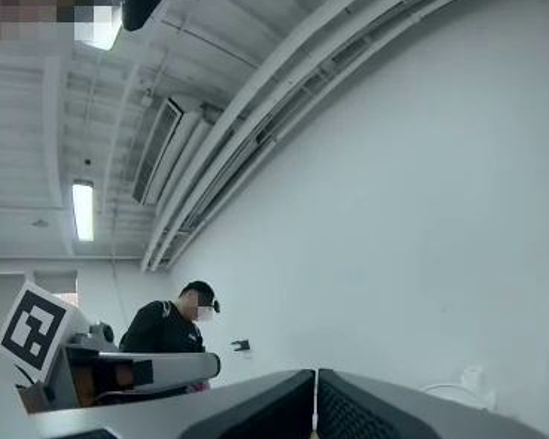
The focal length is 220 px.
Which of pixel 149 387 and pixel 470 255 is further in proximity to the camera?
pixel 470 255

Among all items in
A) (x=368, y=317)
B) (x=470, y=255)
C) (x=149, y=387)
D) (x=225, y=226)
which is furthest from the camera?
(x=225, y=226)

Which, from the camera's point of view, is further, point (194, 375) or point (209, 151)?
point (209, 151)

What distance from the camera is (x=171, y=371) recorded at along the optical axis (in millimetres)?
160

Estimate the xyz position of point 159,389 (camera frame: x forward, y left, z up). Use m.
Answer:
(0.148, 0.101, -0.131)

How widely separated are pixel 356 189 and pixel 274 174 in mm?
787

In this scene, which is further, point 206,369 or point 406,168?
point 406,168

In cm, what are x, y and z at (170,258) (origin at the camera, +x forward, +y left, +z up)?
(368.9, 174.9, -59.5)

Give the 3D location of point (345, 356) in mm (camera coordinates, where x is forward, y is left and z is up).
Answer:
(1108, -396, -795)

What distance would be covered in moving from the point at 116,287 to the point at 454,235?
14.034 ft

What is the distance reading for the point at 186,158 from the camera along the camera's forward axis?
1901 mm

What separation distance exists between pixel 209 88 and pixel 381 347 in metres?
2.10

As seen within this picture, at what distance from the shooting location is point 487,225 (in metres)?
0.69

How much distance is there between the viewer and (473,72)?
0.79m

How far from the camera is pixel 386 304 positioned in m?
0.99

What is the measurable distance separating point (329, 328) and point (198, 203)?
188.8 cm

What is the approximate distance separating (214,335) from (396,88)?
9.237 feet

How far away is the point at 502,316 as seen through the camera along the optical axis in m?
0.56

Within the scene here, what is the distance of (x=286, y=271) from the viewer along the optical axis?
159.4cm

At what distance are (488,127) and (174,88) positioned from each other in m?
1.95

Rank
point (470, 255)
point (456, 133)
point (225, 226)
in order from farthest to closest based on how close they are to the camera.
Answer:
point (225, 226)
point (456, 133)
point (470, 255)

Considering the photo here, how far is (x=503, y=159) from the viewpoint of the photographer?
2.186 feet

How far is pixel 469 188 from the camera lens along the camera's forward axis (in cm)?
77.1
